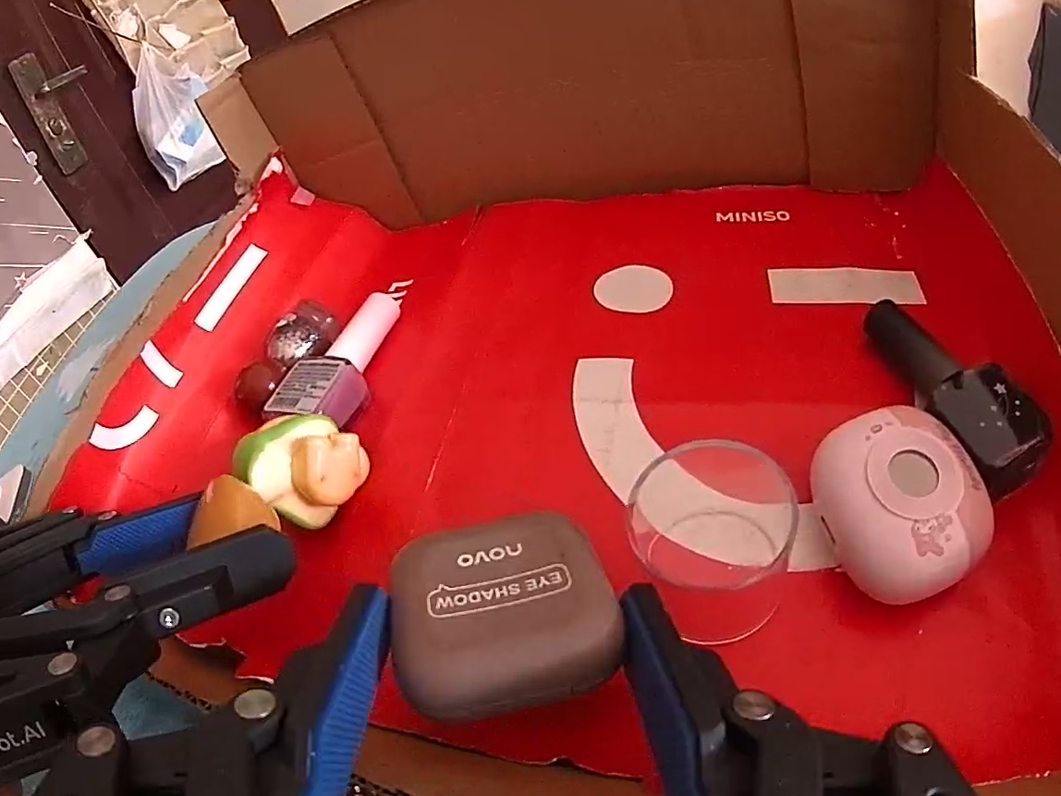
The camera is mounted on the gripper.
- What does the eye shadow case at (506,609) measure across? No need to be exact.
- 5cm
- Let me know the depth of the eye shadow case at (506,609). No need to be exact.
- 11cm
